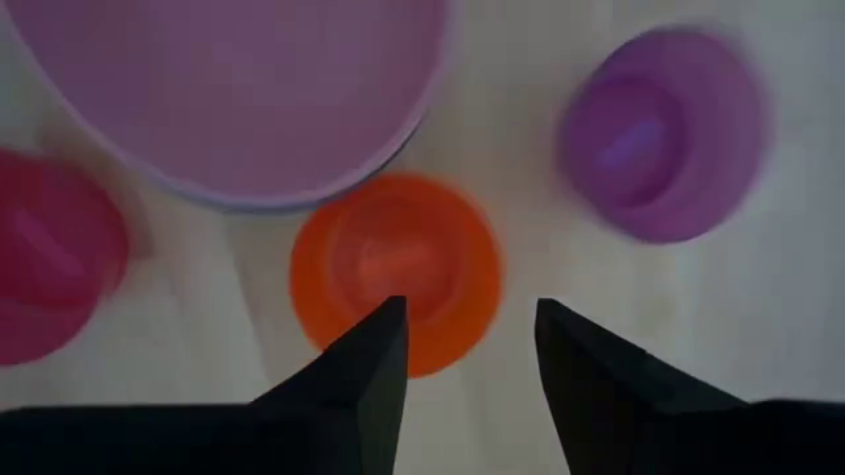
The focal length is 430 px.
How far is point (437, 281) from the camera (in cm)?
28.4
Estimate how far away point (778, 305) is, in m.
0.320
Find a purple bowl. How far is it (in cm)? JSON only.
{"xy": [660, 132], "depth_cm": 27.9}
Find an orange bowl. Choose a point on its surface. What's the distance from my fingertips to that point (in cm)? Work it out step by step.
Where the fingertips would meet: at (465, 313), depth ≈ 10.9 cm
Orange bowl: at (398, 269), depth ≈ 28.1 cm
Ahead = object depth - fingertip depth = 28.1 - 10.9 = 17.2 cm
Right of the fingertips ≈ -2.7 cm
Down from the fingertips ≈ 0.1 cm
Straight-line distance = sqrt(ahead^2 + right^2 + down^2) = sqrt(17.2^2 + (-2.7)^2 + 0.1^2) = 17.4 cm
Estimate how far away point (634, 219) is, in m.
0.272
